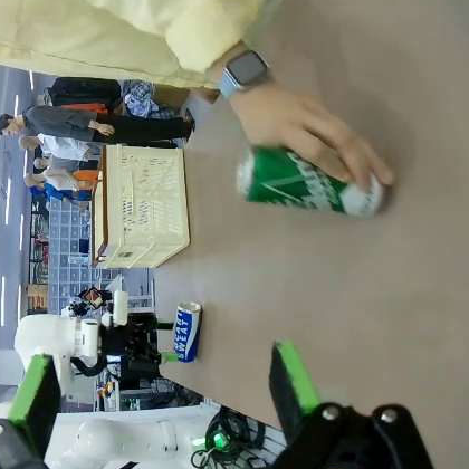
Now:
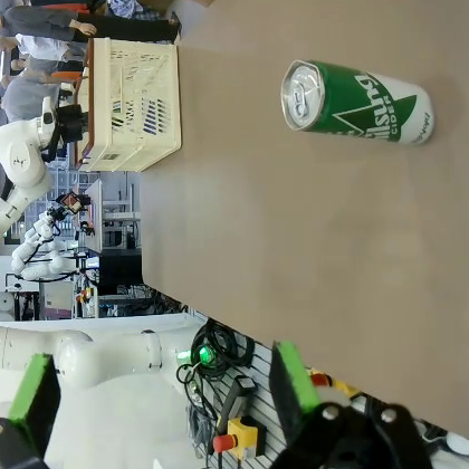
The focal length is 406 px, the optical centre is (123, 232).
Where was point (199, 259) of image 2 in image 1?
[210, 349]
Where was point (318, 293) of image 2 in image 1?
[312, 371]
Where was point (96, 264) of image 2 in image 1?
[117, 358]
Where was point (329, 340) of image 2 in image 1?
hidden
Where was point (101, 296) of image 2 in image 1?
[123, 390]
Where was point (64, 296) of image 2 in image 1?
[85, 390]
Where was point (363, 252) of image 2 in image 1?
[346, 330]
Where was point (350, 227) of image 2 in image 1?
[334, 308]
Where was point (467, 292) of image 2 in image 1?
[435, 353]
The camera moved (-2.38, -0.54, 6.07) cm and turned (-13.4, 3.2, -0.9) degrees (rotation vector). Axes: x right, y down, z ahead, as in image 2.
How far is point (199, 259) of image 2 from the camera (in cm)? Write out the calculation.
Same point in image 1: (210, 349)
Lens distortion: too large to triangulate
Estimated depth ≈ 92.7 cm
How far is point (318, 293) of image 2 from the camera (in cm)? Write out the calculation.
Same point in image 1: (312, 371)
Lens distortion: too large to triangulate
Estimated depth ≈ 47.9 cm
